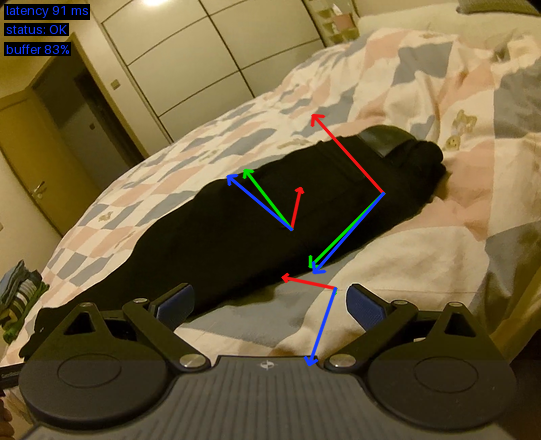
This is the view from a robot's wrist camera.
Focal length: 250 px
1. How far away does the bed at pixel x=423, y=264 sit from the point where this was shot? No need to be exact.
The bed at pixel x=423, y=264 sits about 18 cm away.
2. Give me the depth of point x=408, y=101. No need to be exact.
About 35 cm from the camera.
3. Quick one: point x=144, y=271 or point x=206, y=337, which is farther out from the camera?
Point x=144, y=271 is farther.
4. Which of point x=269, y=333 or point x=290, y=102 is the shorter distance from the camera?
It looks like point x=269, y=333 is nearer.
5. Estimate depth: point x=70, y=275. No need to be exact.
I'd say 65 cm.
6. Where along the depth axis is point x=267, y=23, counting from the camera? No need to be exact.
173 cm or so.
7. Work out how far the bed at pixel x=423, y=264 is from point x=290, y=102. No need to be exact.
~84 cm
